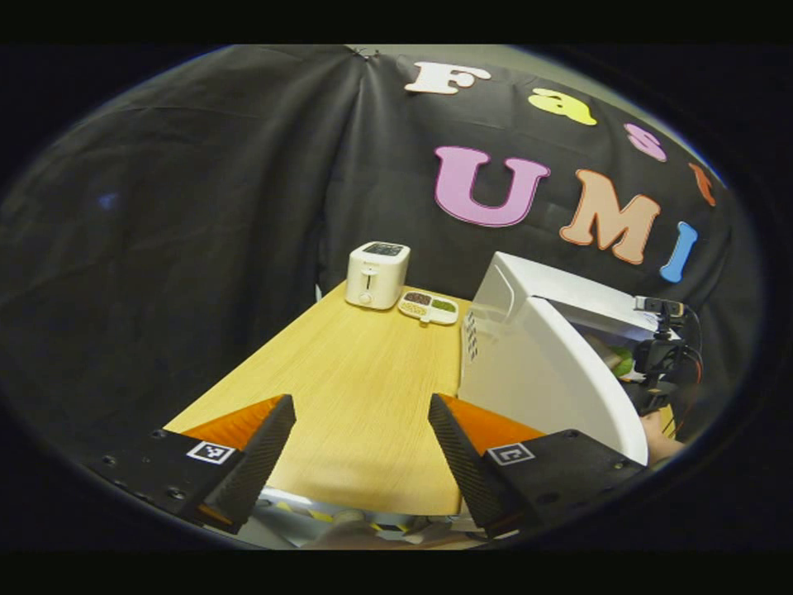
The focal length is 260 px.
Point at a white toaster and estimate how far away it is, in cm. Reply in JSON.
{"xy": [378, 261], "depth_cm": 58.6}
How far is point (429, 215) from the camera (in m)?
0.710
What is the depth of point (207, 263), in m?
0.536
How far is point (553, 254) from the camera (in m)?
0.591
